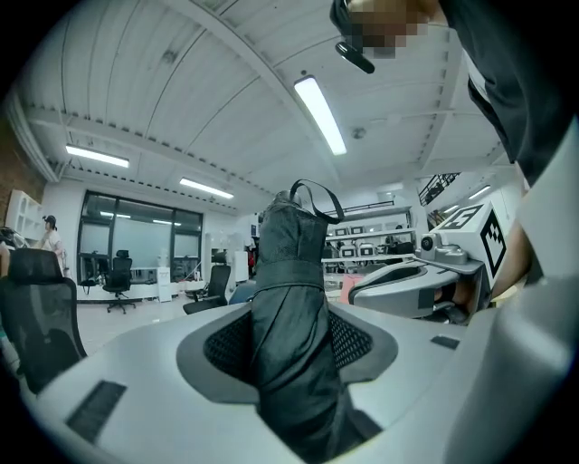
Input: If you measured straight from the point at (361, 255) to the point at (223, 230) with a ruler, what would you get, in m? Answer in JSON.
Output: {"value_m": 4.36}
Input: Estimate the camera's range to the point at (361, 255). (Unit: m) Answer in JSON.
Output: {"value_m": 2.43}
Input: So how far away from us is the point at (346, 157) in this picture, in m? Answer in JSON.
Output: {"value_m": 2.32}
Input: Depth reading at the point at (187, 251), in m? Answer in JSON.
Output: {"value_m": 3.68}
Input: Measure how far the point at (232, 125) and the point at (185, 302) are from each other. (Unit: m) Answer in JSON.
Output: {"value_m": 3.83}
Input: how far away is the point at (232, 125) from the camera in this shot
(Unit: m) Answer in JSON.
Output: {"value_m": 1.56}
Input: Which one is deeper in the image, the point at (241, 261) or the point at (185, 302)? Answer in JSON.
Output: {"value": "point at (241, 261)"}
